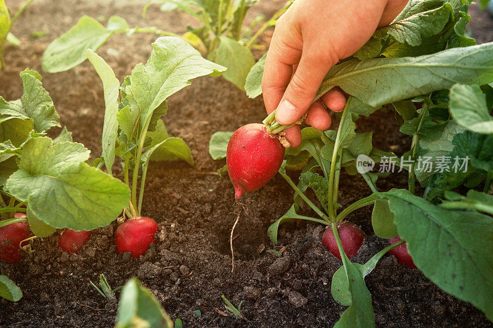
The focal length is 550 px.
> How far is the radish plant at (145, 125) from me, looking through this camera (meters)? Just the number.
0.397
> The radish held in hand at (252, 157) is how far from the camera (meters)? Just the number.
0.401
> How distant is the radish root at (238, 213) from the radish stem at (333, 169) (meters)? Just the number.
0.078
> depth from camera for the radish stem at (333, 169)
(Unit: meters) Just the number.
0.395
